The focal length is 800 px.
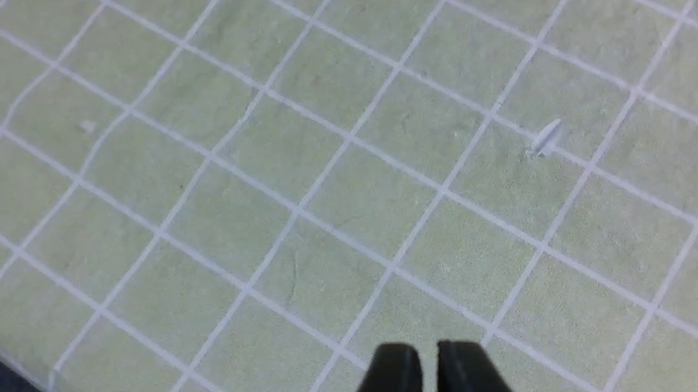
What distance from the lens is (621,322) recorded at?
0.308 meters

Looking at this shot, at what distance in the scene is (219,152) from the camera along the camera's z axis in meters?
0.363

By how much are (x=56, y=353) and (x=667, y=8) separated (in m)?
0.303

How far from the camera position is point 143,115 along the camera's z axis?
376 millimetres

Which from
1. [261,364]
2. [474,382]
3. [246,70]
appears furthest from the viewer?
[246,70]

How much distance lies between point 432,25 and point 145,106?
137 mm

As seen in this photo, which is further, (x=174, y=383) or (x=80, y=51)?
(x=80, y=51)

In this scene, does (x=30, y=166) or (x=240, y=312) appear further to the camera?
(x=30, y=166)

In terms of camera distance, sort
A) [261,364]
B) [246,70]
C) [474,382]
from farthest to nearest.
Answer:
[246,70] → [261,364] → [474,382]

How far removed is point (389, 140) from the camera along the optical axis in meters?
0.351

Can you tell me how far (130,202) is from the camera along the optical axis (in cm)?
36.4

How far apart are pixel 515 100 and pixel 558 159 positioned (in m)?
0.033

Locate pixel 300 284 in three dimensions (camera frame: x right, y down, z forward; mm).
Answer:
(-20, 37, 337)

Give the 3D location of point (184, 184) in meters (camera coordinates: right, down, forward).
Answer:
(-0.073, -0.005, 0.361)

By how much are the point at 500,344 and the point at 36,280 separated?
0.202m

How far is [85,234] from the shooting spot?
363 millimetres

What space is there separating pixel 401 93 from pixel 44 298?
17.9 centimetres

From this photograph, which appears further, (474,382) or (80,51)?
(80,51)

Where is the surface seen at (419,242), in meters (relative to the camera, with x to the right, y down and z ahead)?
(0.030, 0.020, 0.333)

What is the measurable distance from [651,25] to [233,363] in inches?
9.08

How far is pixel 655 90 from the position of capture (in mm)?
335

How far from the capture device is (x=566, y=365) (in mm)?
307

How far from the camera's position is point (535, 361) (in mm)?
309
